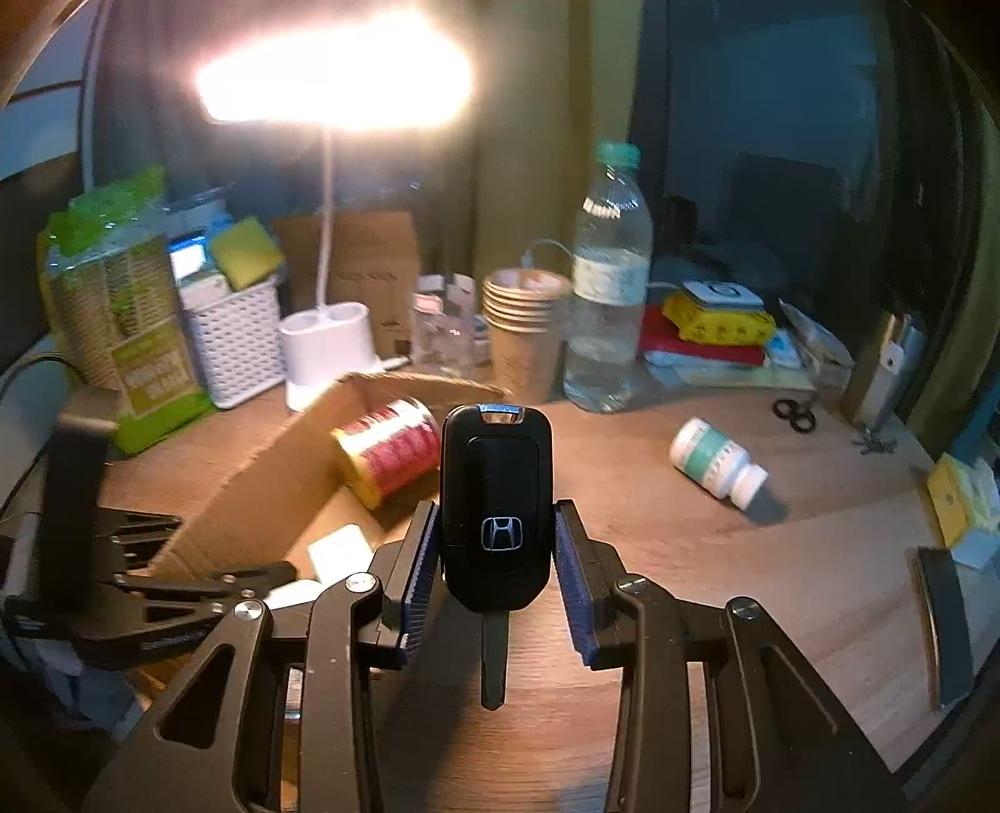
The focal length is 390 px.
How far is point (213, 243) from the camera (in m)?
0.267
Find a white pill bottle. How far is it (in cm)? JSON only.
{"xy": [703, 453], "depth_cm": 25.1}
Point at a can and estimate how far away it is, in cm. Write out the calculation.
Position in the image: (394, 444)
Edge pixels: (372, 412), (407, 483)
Apparent size = √((407 − 372)² + (483 − 412)²) = 79 px
True size ≈ 5.0 cm
Distance from the camera = focal length × true size ÷ apparent size = 390 × 5.0 ÷ 79 = 24.7 cm
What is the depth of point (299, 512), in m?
0.227
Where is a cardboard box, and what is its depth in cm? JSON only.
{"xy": [376, 255], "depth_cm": 34.2}
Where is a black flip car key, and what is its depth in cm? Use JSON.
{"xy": [498, 526], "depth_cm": 10.8}
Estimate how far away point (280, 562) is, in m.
0.185
